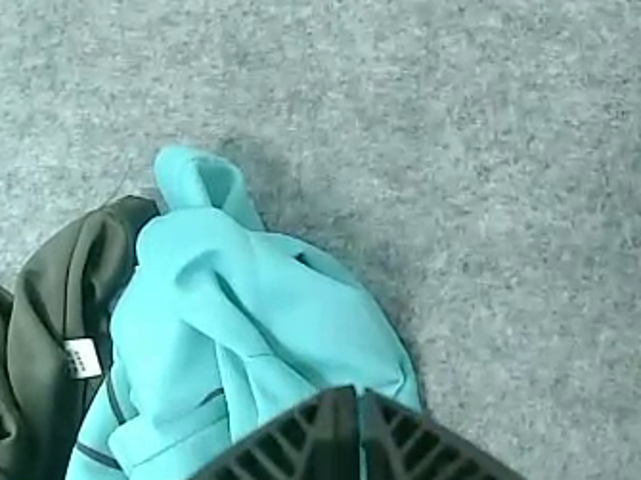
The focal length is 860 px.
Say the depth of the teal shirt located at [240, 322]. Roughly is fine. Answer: 28 centimeters.
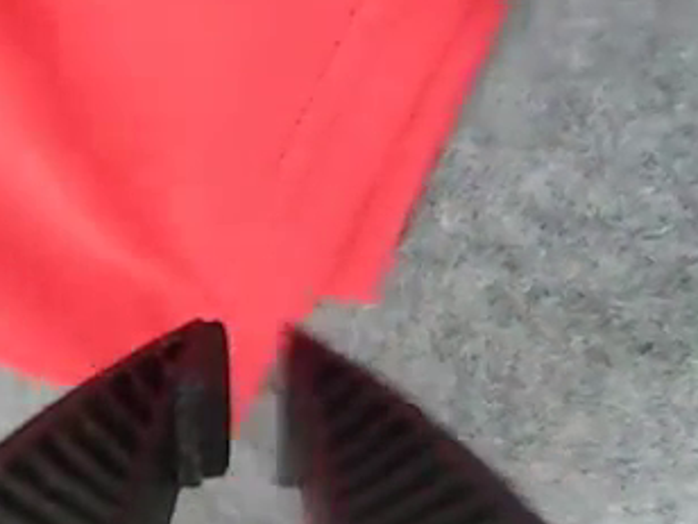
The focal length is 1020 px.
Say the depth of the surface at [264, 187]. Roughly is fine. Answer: 19 centimeters.
